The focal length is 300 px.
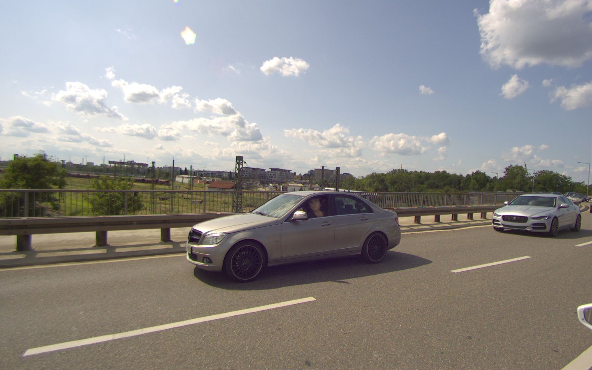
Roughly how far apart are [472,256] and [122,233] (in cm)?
841

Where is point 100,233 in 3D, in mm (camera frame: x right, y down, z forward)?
(-4369, 987, 6709)

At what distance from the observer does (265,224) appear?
509 centimetres

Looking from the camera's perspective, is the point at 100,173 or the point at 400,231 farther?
the point at 100,173

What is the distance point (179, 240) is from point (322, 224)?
3831 mm

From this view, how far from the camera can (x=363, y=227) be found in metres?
5.97

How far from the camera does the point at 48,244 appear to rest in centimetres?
656

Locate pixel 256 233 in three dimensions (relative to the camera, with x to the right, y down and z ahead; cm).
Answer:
(-67, 72, 489)

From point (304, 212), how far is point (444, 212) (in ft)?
39.8

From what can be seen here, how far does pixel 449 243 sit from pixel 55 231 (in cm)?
934

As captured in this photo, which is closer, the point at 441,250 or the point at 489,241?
the point at 441,250

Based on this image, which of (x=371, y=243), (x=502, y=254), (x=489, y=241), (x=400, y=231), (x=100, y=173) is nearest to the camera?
(x=371, y=243)

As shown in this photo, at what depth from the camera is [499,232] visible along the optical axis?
34.2 feet

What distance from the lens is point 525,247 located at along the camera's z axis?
7.97 metres

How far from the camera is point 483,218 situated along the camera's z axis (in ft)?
46.3

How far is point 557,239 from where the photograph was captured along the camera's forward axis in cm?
920

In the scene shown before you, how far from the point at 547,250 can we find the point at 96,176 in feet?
78.8

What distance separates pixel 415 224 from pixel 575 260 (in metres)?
5.15

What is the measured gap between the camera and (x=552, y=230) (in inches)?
418

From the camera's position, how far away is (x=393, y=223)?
6.42 meters

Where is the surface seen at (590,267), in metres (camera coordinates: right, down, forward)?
(5.71, 1.50, 5.93)

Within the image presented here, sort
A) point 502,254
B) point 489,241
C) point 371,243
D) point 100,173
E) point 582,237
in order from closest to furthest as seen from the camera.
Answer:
1. point 371,243
2. point 502,254
3. point 489,241
4. point 582,237
5. point 100,173

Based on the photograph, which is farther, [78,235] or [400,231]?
[78,235]
